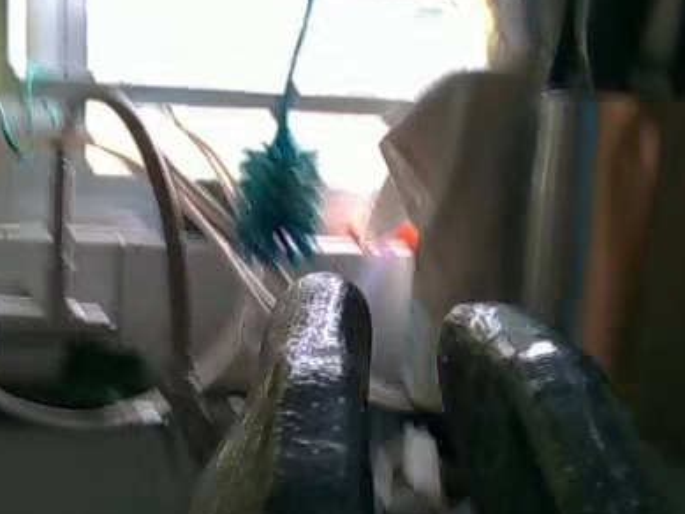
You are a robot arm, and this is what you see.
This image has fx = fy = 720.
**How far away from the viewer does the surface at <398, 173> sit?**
0.525m.

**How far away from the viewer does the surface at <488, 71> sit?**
0.483m.

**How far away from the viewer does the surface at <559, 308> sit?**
0.383m.

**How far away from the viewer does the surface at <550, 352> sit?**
0.077m.

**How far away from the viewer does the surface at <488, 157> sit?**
0.469m.

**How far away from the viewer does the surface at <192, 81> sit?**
0.605m.

